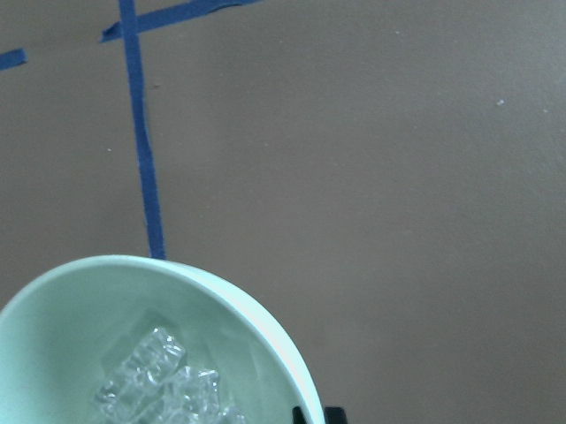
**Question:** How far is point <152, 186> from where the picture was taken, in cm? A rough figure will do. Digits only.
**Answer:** 24

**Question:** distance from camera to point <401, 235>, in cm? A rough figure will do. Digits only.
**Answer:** 21

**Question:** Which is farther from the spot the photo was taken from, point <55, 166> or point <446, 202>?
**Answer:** point <55, 166>

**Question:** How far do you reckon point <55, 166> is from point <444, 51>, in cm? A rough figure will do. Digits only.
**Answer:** 23

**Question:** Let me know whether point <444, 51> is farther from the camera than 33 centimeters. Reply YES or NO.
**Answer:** NO

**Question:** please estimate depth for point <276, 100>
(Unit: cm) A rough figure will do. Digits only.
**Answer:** 22

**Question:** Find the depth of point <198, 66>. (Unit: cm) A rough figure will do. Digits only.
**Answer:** 23

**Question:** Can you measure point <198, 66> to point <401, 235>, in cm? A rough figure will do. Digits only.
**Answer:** 14

